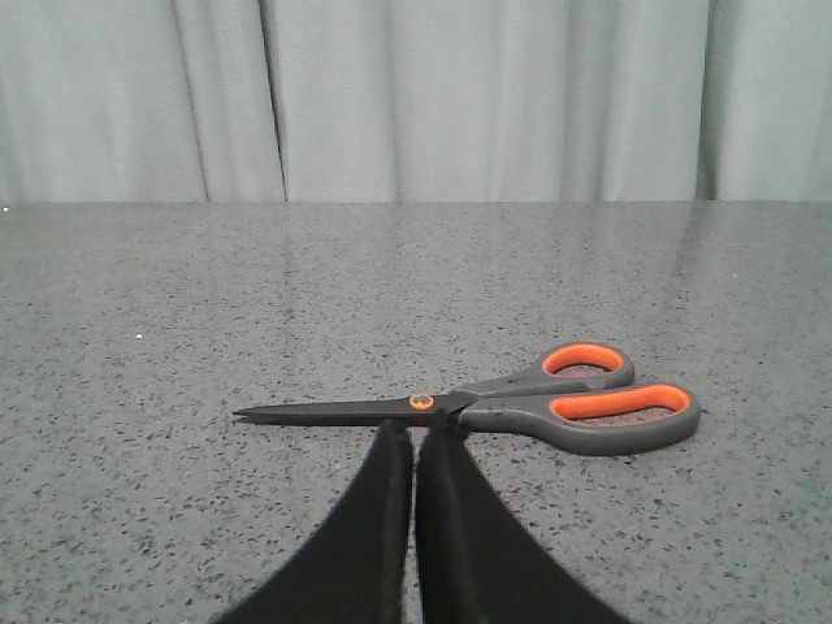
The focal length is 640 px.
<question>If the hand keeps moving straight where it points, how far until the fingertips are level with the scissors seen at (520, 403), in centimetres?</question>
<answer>14.5 cm</answer>
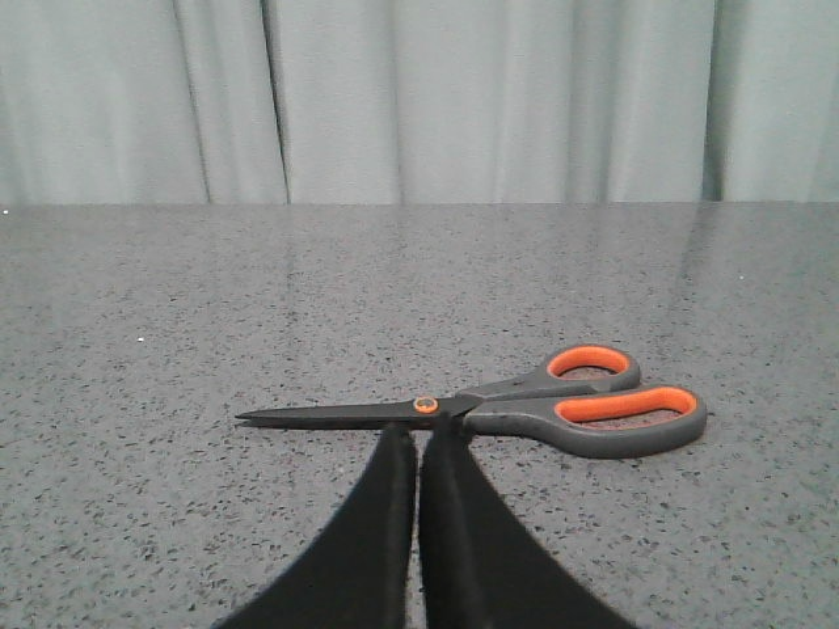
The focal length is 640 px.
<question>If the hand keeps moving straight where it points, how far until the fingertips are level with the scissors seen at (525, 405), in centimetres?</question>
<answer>14.6 cm</answer>
